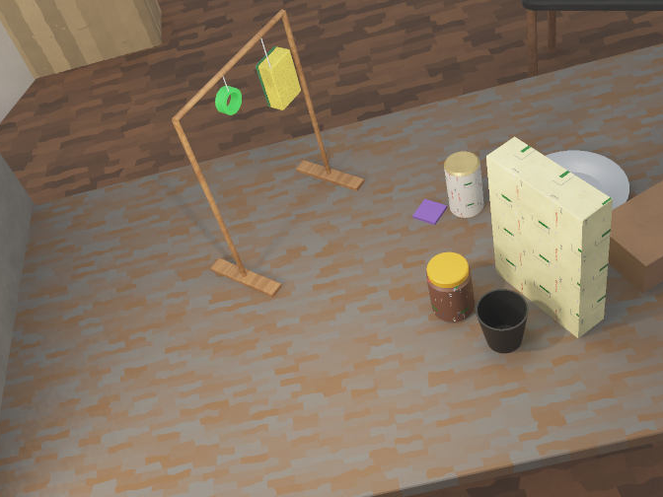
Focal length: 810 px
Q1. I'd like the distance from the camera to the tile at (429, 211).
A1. 5.3 ft

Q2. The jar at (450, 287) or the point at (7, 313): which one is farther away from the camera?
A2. the point at (7, 313)

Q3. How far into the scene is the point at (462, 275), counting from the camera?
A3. 4.4 ft

